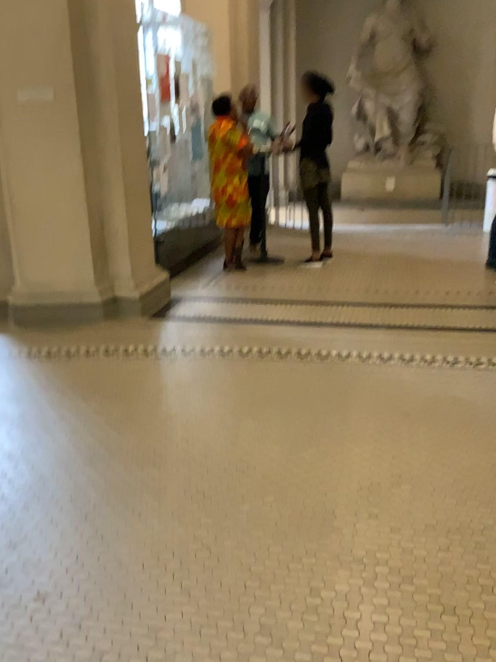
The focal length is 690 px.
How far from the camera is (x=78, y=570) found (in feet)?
7.28

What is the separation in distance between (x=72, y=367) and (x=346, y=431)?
70.9 inches

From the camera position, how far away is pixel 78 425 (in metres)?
3.32

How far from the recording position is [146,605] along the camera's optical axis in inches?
81.0

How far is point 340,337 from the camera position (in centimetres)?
440

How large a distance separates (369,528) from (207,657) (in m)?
0.81

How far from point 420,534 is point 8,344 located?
3179mm

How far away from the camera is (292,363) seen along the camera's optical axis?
408cm

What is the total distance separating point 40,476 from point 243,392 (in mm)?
1218

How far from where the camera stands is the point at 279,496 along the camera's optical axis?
2646 millimetres

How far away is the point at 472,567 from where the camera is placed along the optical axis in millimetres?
2215

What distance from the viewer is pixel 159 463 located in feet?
9.56

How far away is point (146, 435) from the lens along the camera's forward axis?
10.5ft

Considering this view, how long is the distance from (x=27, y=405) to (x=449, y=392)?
2213 mm

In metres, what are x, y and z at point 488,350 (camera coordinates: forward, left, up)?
(4.10, -1.42, -0.12)

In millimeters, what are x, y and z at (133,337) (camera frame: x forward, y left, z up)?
(4610, 770, -49)

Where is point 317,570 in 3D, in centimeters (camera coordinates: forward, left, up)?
(221, -22, -77)
